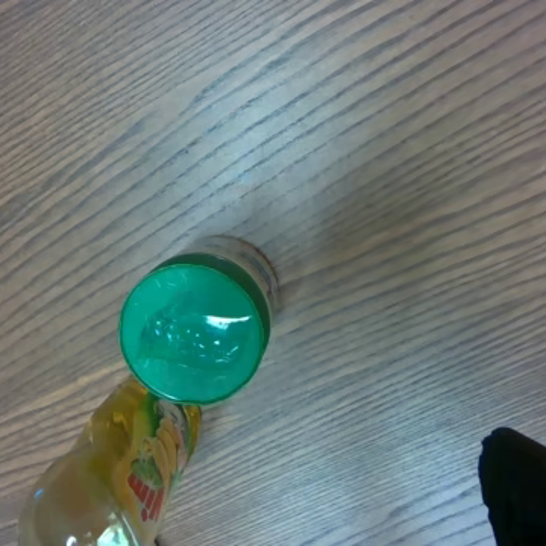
the green-lidded jar ahead of fingertips along the tool axis ... 112 mm
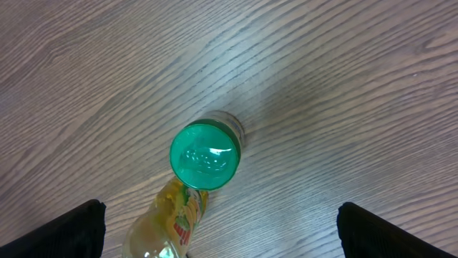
the green-lidded jar ahead of fingertips along the tool axis ... 112 mm
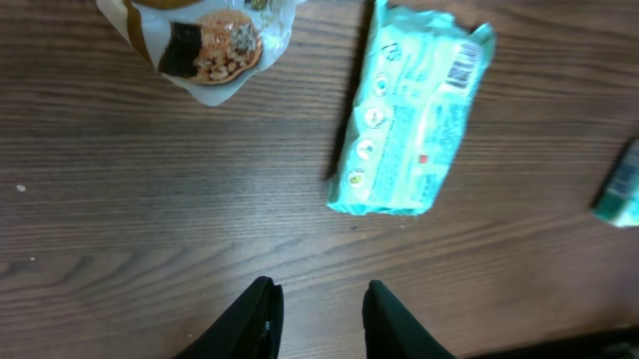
the barcode at (460, 78) ahead of fingertips along the tool axis ... 123 mm
